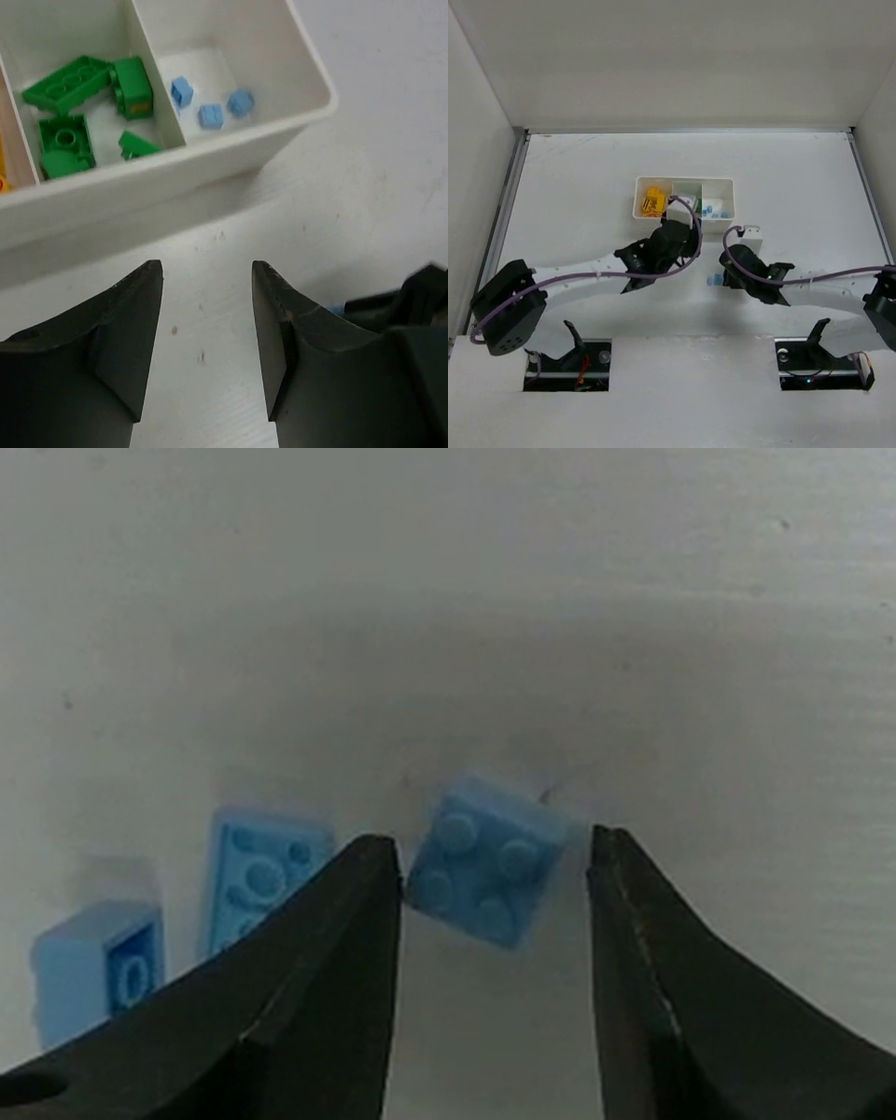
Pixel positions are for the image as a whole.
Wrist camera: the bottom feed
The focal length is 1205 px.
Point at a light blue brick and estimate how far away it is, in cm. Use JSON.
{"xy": [490, 876], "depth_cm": 15.4}
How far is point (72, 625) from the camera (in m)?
0.162
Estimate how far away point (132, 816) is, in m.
0.165
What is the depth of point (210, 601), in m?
0.158
